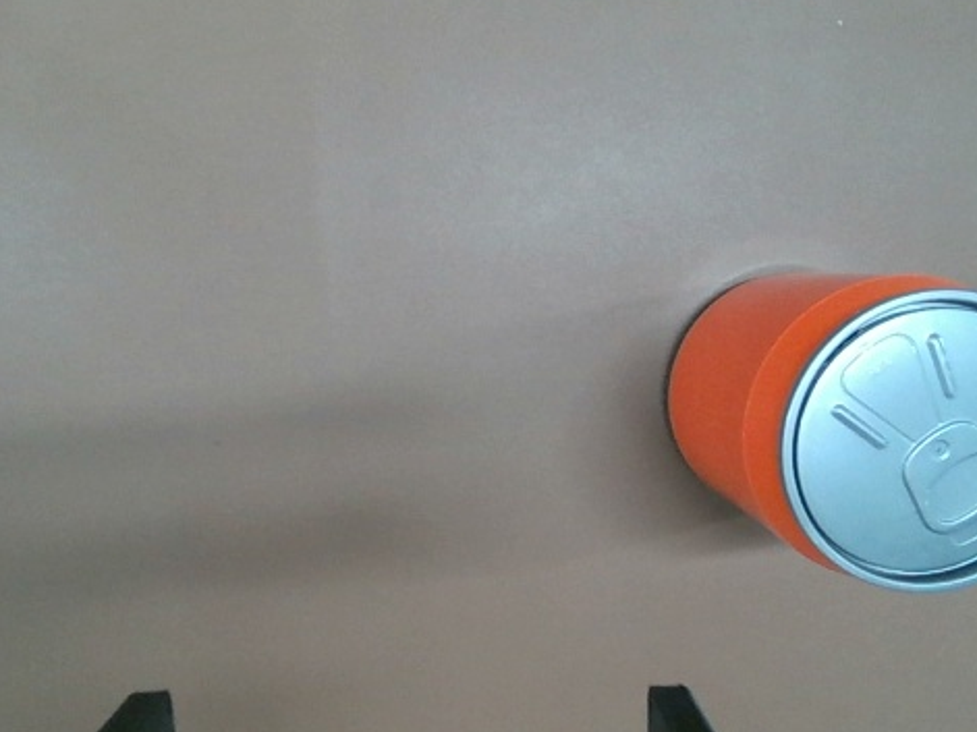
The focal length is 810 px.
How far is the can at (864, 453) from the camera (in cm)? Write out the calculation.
Actual size ≈ 16.4 cm
Endpoints: (825, 566), (926, 276)
Size in the image = √((926 - 825)² + (566 - 276)²) = 307 px
Depth = focal length · actual size / size in the image = 810 · 16.4 / 307 = 43.3 cm
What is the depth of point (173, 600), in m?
0.65
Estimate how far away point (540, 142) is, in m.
0.59
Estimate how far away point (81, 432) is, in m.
0.63
